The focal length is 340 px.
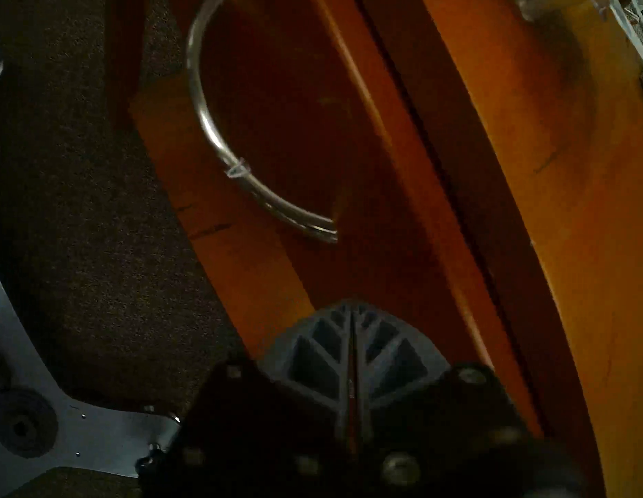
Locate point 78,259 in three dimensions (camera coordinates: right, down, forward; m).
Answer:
(-0.398, 0.023, 0.528)

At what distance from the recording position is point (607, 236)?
4.43 inches

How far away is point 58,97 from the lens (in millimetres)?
524

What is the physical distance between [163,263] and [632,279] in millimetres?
628

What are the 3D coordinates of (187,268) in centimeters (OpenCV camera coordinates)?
(-24.3, 3.6, 61.4)

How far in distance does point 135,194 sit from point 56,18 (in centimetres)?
39.5

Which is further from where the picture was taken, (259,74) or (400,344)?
(259,74)

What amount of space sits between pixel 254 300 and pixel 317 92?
0.498 m

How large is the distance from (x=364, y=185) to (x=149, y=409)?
57.7 centimetres

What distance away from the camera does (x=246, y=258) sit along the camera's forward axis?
22.04 inches

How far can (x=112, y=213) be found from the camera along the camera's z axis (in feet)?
1.840

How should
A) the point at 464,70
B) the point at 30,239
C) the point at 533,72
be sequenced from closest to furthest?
the point at 464,70 < the point at 533,72 < the point at 30,239

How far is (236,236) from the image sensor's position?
1.813ft

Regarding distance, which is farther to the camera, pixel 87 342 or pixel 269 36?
pixel 87 342

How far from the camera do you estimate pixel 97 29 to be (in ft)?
1.835

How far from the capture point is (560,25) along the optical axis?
0.428 ft

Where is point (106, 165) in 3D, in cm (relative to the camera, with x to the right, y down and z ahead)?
(-37.9, -14.0, 56.2)

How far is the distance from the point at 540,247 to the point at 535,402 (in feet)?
0.194

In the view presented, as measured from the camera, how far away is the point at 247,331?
0.552m

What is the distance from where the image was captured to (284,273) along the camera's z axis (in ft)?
1.946

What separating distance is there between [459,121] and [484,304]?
0.178 feet

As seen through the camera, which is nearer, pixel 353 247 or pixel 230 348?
pixel 353 247

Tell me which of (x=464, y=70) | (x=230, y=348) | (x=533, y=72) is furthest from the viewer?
(x=230, y=348)
